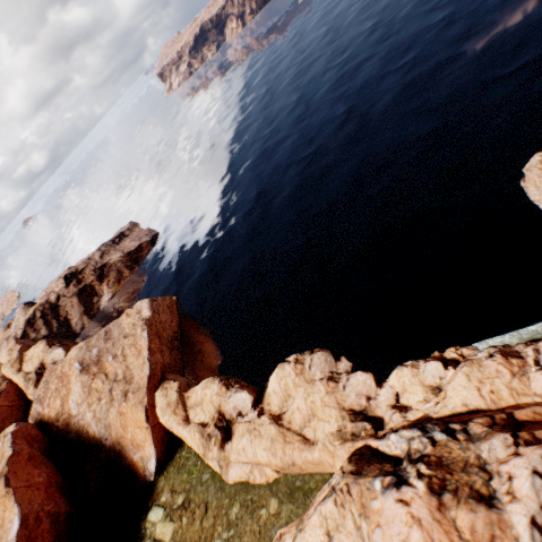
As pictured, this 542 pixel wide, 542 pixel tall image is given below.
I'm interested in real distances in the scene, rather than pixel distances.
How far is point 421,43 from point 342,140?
803 inches

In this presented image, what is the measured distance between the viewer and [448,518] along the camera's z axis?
608 inches

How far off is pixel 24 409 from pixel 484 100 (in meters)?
82.7

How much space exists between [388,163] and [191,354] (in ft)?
116

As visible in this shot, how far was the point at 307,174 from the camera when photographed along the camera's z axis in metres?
57.5

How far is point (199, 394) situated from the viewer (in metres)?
36.6

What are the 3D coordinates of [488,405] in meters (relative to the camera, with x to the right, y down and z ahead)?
(12.23, 7.71, 21.56)

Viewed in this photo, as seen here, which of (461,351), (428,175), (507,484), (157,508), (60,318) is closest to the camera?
(507,484)

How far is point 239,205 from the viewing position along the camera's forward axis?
215ft

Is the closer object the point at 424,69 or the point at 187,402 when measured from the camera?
the point at 187,402

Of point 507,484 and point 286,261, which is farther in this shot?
point 286,261

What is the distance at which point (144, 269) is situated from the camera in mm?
74735

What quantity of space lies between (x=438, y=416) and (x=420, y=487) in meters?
7.36

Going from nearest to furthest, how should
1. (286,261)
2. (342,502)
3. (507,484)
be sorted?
(507,484), (342,502), (286,261)

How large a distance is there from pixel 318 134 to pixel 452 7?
2746 centimetres

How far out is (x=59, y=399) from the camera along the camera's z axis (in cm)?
5041

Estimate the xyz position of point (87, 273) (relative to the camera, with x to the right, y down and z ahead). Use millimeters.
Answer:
(-40270, 512, 75728)

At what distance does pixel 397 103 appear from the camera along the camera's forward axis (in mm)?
54018

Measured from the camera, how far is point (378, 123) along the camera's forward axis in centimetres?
5392

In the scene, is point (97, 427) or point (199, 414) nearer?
point (199, 414)

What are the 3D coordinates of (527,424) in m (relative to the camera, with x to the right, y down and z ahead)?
(12.60, 7.67, 18.89)

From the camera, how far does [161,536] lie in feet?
99.1

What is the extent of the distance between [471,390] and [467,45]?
49.9 meters
